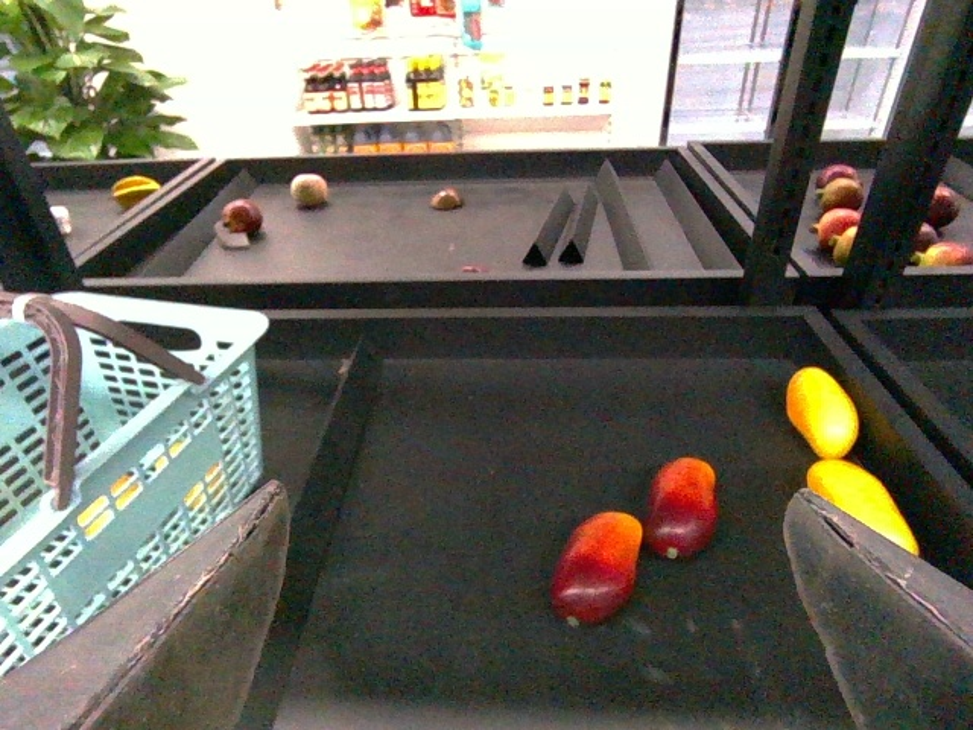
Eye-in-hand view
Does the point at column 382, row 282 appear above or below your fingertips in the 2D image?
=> above
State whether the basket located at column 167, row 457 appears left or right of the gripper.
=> left
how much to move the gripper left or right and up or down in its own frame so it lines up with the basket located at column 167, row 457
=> left by 25.3 cm; down by 21.6 cm
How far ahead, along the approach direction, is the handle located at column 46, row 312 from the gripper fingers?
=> 24.1 cm
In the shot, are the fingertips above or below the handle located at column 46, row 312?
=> below
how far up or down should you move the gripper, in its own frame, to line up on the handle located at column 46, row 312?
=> down by 7.4 cm
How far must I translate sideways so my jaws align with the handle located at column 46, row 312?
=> left by 26.4 cm
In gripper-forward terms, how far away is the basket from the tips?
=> 28.9 cm
